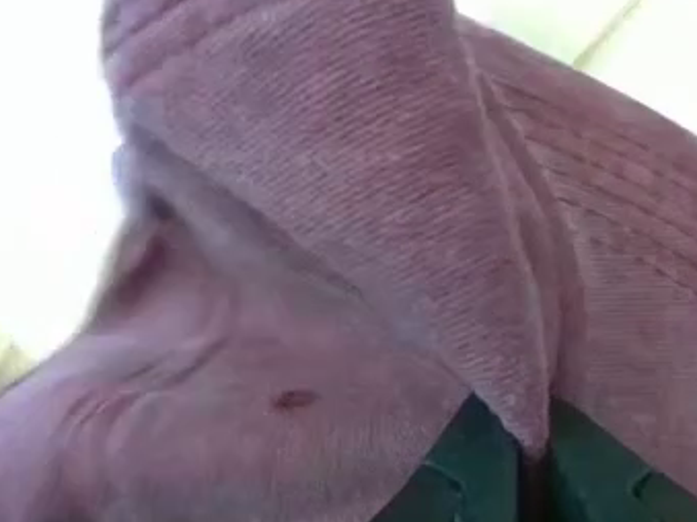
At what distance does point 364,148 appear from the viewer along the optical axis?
0.323 ft

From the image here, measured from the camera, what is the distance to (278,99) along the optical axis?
0.104 metres

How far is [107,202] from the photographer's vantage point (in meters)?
0.220

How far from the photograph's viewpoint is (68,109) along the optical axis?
0.224 m

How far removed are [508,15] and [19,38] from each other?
5.94 inches

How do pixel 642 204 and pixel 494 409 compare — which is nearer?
pixel 494 409

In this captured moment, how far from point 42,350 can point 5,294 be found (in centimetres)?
2.2

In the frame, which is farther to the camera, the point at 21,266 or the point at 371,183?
the point at 21,266

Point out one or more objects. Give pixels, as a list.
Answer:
- maroon hat (626, 313)

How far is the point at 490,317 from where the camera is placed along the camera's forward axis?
0.295 ft

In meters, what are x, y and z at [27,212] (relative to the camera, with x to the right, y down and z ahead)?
(-0.100, -0.015, 0.232)

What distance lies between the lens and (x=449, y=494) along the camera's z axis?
0.218 ft

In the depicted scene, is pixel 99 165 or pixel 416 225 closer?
pixel 416 225

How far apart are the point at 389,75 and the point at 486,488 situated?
0.061 m

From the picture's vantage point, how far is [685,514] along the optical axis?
0.059 meters

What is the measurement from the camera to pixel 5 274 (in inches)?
9.27

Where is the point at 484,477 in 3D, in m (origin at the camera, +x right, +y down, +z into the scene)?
(0.015, 0.023, 0.069)

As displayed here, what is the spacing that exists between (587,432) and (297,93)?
2.51 inches
